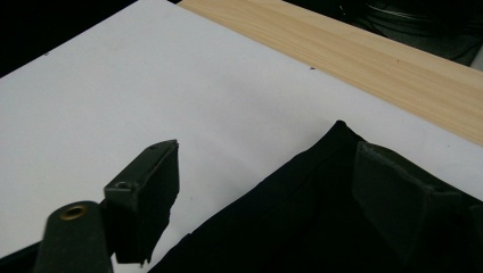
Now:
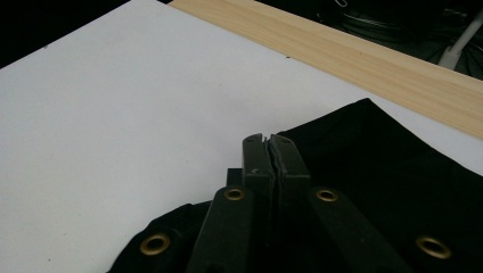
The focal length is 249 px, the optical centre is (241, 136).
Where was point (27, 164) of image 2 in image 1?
[14, 193]
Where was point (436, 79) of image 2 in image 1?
out of view
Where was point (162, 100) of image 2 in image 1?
[165, 119]
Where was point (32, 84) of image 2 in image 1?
[29, 97]
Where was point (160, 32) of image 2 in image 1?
[167, 37]
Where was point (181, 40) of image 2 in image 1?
[190, 46]
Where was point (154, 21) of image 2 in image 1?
[162, 23]
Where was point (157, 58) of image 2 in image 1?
[163, 68]
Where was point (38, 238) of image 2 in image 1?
out of view
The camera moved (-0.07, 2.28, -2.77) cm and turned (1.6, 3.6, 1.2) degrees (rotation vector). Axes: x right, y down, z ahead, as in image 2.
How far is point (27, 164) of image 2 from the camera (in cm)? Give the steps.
Match in image 1: (14, 193)
Lens distortion: small
With the camera's turn undone = (14, 193) rotated by (-1.6, -3.6, -1.2) degrees = (-17, 209)
Shift in y = 209 − 164 = 45 px
Pixels from centre = 209 − 136 = 73 px
Depth = (focal length × move down − pixels from centre × move ahead) ÷ shift = (249 × 2.28 − 73 × (-2.77)) ÷ 45 = (567.72 − (-202.21)) ÷ 45 = 769.93 ÷ 45 = 17.1 cm
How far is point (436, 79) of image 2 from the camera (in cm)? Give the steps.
Match in image 1: out of view, so can't triangulate
Depth ≈ 22.7 cm
